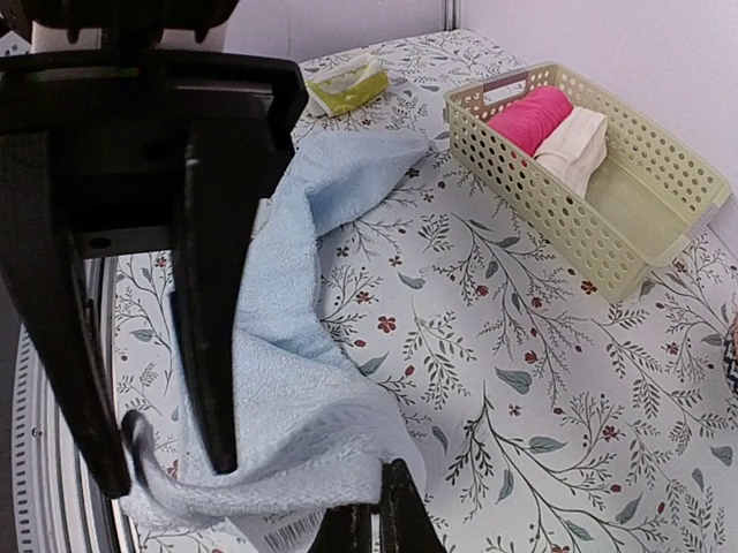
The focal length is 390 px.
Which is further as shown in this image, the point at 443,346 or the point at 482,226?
the point at 482,226

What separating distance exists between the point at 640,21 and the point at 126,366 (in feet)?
2.361

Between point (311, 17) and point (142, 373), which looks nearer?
point (142, 373)

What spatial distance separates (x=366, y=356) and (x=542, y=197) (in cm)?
22.1

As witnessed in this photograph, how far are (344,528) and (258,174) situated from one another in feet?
0.248

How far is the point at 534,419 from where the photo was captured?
281mm

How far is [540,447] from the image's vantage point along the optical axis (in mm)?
268

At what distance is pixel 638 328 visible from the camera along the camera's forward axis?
31.2cm

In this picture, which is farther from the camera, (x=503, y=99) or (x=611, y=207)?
(x=503, y=99)

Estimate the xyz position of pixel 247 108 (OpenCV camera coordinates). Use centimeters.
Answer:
(-2.9, -3.9, 8.4)

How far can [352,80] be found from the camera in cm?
52.0

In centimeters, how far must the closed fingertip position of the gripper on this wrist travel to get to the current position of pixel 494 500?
21.6

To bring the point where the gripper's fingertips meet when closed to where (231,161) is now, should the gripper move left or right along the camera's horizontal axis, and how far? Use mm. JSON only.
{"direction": "left", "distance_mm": 32}

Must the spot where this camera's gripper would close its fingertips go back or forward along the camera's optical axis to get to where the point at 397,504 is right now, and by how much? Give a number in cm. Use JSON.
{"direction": "back", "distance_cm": 2.3}

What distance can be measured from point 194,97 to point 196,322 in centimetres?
5.1

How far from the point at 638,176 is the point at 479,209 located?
0.754 ft

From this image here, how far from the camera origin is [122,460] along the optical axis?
0.065 meters

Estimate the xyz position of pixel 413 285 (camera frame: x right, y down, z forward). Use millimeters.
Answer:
(40, 10, 365)

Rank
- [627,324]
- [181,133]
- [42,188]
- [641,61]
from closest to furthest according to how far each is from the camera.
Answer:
1. [42,188]
2. [181,133]
3. [627,324]
4. [641,61]

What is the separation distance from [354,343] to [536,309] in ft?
0.551

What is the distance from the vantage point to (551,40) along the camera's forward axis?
51.3 cm

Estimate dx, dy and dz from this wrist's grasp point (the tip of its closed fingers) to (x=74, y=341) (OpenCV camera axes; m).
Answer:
(-0.058, -0.039, -0.034)

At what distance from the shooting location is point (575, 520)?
23.0 centimetres

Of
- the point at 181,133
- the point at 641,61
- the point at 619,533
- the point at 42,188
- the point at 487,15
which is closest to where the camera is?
the point at 42,188

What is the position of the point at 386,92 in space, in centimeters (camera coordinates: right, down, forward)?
(2.5, -28.0, 56.4)

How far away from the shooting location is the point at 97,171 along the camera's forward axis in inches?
2.97

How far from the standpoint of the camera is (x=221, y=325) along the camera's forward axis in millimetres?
78
